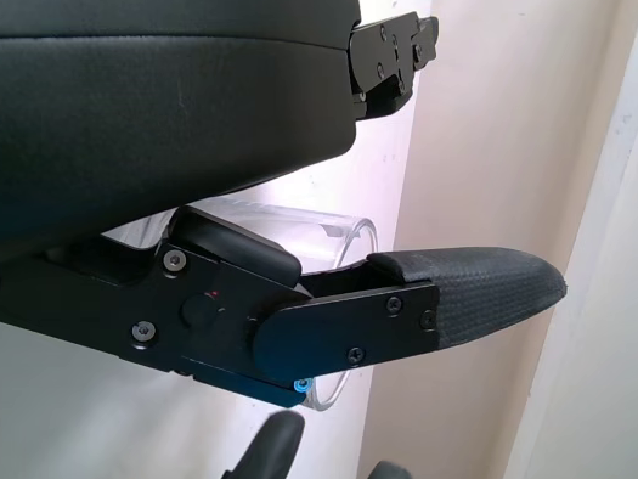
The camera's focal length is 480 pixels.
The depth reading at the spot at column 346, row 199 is 37.0 cm.
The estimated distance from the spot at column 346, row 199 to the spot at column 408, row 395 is 50.9 cm.
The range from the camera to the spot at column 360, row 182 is 40.3 cm.
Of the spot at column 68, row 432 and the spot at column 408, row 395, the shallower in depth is the spot at column 68, row 432.
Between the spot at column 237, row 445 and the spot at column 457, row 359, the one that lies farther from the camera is the spot at column 457, row 359.
